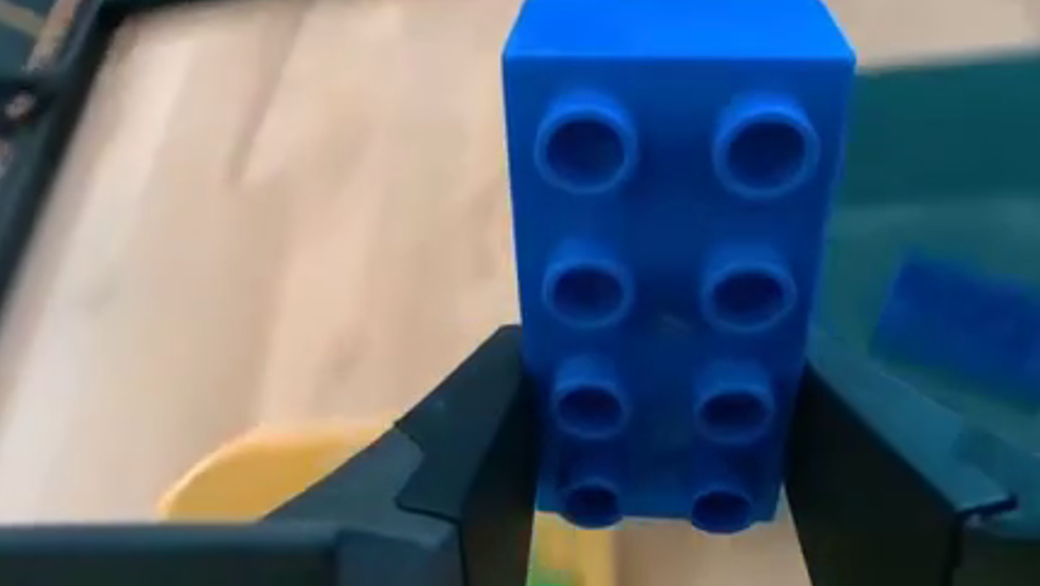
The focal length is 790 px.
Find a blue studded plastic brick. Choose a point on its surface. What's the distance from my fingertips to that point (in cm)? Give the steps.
Where the fingertips would meet: at (654, 374), depth ≈ 11.0 cm
Blue studded plastic brick: at (676, 88), depth ≈ 7.2 cm
Forward = object depth - fingertip depth = 7.2 - 11.0 = -3.8 cm
Right of the fingertips ≈ -0.1 cm
Down from the fingertips ≈ -3.3 cm
Straight-line distance = √(forward² + right² + down²) = √((-3.8)² + (-0.1)² + (-3.3)²) = 5.0 cm
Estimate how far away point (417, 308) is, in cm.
36.2
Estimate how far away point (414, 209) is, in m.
0.39
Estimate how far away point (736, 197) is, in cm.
7.7
